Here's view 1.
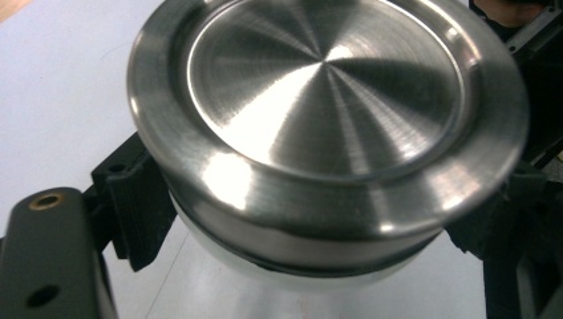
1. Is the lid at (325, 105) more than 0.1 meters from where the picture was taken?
nope
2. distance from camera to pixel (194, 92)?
Judging by eye, pixel (194, 92) is 0.068 meters from the camera.
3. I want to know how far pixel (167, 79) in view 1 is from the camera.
Looking through the camera, pixel (167, 79) in view 1 is about 0.067 meters away.
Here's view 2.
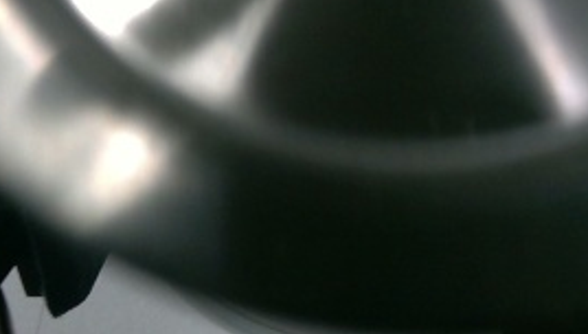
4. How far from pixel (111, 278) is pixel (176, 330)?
The vector from pixel (176, 330) to pixel (111, 278) has a length of 0.040 meters.
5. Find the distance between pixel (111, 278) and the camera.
The camera sees pixel (111, 278) at a depth of 0.223 meters.
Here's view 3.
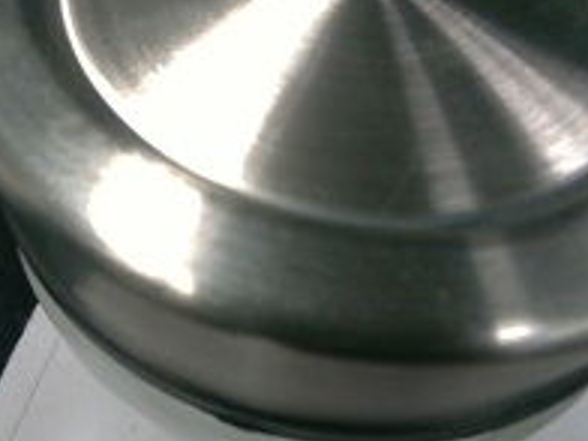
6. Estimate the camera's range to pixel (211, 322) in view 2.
Pixel (211, 322) in view 2 lies at roughly 0.214 meters from the camera.
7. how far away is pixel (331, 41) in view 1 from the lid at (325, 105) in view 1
As the crow flies, the lid at (325, 105) in view 1 to pixel (331, 41) in view 1 is 0.020 meters.
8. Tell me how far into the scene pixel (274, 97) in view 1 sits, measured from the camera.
Looking through the camera, pixel (274, 97) in view 1 is about 0.067 meters away.
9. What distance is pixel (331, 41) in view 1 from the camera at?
Looking through the camera, pixel (331, 41) in view 1 is about 0.074 meters away.
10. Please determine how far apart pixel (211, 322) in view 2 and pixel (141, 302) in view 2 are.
distance from pixel (211, 322) in view 2 to pixel (141, 302) in view 2 is roughly 0.033 meters
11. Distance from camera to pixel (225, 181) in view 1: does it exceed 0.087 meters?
nope
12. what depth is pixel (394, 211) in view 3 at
Pixel (394, 211) in view 3 is at a depth of 0.059 meters.
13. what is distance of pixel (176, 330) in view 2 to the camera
From where the picture was taken, pixel (176, 330) in view 2 is about 0.213 meters away.
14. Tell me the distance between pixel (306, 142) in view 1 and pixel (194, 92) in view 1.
The direct distance between pixel (306, 142) in view 1 and pixel (194, 92) in view 1 works out to 0.029 meters.
